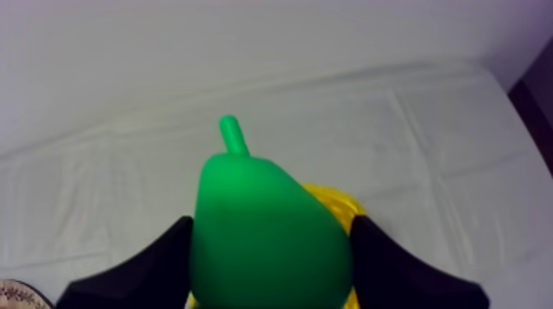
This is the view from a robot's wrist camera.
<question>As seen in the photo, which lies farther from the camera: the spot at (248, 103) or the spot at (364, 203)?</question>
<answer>spot at (248, 103)</answer>
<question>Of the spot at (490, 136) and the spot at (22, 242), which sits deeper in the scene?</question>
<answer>spot at (490, 136)</answer>
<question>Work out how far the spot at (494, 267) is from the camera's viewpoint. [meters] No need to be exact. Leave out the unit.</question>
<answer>0.37</answer>
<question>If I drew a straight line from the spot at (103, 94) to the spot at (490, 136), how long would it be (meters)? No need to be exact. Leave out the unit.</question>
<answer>0.64</answer>
